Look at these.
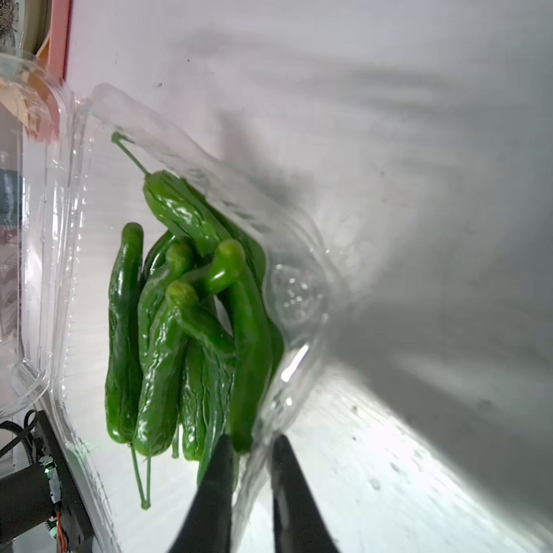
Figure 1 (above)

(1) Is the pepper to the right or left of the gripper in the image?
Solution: left
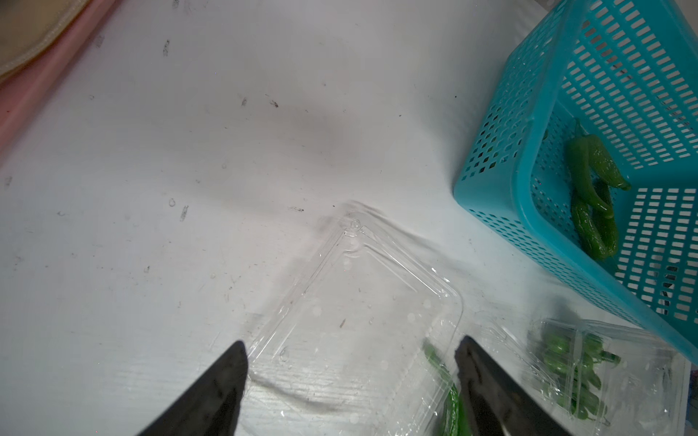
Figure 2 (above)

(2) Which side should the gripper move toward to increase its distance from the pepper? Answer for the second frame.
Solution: left
